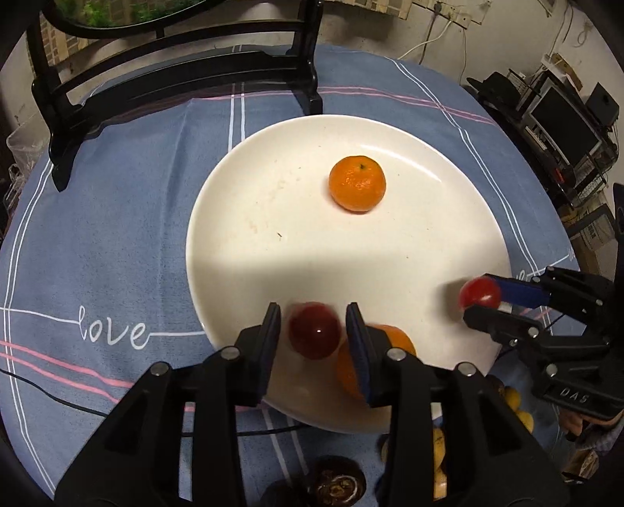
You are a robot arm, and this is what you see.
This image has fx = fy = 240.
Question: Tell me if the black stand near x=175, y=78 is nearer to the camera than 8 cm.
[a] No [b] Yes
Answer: a

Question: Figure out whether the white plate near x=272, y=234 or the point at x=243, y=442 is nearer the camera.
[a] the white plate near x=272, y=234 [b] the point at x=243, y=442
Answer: b

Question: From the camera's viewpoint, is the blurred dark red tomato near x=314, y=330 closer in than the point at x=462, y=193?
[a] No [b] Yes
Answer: b

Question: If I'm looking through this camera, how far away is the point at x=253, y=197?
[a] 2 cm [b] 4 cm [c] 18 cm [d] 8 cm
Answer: c

